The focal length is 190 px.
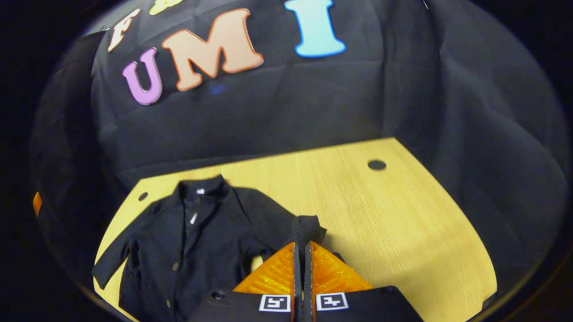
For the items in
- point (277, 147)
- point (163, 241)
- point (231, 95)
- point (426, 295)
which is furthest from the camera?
point (277, 147)

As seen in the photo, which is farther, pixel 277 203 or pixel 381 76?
pixel 381 76

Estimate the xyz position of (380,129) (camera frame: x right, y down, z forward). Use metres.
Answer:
(0.359, -0.146, 0.652)

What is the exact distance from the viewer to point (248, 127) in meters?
0.697

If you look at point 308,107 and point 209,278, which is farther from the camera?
point 308,107

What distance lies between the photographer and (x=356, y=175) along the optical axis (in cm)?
49.0

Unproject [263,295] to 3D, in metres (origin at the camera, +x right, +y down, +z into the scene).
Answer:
(-0.012, 0.067, 0.062)

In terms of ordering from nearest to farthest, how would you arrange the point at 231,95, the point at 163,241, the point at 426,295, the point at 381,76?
the point at 426,295
the point at 163,241
the point at 381,76
the point at 231,95

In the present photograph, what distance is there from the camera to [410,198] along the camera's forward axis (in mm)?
371

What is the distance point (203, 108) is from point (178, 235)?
1.752 feet

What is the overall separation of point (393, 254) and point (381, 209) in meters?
0.130

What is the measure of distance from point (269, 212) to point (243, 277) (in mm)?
173

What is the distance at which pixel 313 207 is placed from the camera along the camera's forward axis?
16.32 inches

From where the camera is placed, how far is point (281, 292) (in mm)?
71

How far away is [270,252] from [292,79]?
0.572 metres

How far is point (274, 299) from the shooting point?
0.195 ft

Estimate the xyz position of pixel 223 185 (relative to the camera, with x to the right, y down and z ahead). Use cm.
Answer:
(-18.1, 7.7, 51.2)

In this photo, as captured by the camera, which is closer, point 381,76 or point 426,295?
point 426,295

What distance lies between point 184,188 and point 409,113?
88.3cm

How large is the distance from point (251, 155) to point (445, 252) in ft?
2.453

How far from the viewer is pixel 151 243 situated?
353mm

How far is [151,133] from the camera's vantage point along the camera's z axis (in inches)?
29.05

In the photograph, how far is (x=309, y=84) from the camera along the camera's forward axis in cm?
57.9
